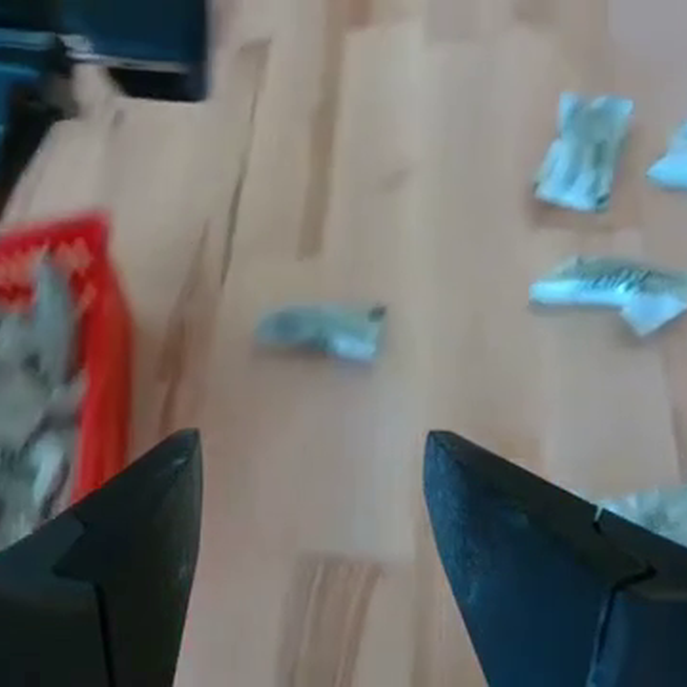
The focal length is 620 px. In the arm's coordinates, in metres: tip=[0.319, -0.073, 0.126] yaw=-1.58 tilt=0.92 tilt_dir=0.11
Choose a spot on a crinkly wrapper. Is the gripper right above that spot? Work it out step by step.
Crinkly wrapper: at (573, 182)
Where the gripper would land: (346, 590)
Gap right in the picture ≈ 0.107 m
Gap up in the picture ≈ 0.155 m
Picture right, in the arm's axes = (cos(yaw), sin(yaw)) = (cos(-1.58), sin(-1.58)) = (-0.009, -1.000)
Picture up, in the arm's axes = (-sin(yaw), cos(yaw)) = (1.000, -0.009)
Move = gap right × picture right + gap up × picture up = 0.107 × (-0.009, -1.000) + 0.155 × (1.000, -0.009) = (0.154, -0.108) m
New position = tip + move = (0.319, -0.073) + (0.154, -0.108) = (0.473, -0.181) m
Length of the move = √(0.154² + (-0.108)²) = 0.188 m
Lined up (within 0.02 m)? 0.188 ≥ 0.02, so no
